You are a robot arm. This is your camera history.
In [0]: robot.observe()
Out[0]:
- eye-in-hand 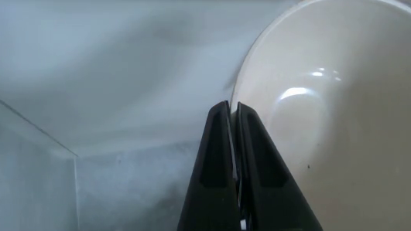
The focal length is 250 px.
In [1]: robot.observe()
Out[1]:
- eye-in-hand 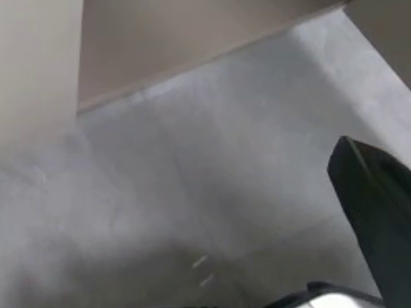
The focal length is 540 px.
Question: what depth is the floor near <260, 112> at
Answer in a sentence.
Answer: I'd say 791 mm.

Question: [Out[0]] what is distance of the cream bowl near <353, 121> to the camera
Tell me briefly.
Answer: Estimated at 169 mm.

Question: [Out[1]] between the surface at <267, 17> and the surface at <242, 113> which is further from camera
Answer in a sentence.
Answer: The surface at <242, 113> is deeper.

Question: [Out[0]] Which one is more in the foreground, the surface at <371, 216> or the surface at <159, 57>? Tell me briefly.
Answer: The surface at <371, 216>, by the look of it.

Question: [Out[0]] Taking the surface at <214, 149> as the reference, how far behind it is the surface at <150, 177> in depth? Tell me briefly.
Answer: Just about 787 mm.

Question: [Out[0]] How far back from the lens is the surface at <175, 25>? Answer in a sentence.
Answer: I'd estimate 222 mm.

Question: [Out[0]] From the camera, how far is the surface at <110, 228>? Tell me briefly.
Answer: Approximately 797 mm.

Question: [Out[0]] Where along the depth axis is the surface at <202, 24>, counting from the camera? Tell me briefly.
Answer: About 227 mm.

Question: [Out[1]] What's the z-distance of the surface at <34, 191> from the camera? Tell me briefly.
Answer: Somewhere near 679 mm.

